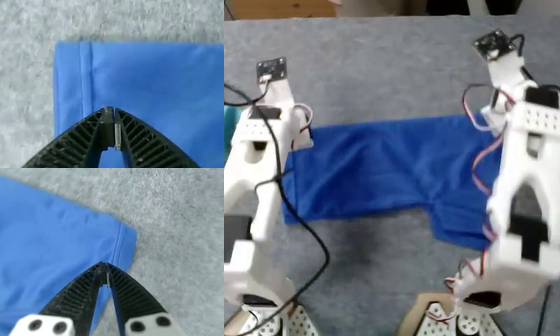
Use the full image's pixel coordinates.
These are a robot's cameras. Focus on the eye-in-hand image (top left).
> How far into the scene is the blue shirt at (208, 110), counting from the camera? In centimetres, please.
The depth is 14.2 cm.
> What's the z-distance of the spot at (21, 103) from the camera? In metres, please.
Around 0.156 m.
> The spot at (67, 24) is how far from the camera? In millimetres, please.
Approximately 148 mm.
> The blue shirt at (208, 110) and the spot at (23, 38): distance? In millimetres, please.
Close to 107 mm.
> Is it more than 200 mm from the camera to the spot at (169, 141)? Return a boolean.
False
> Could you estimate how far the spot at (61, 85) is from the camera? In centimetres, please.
Looks like 14.7 cm.
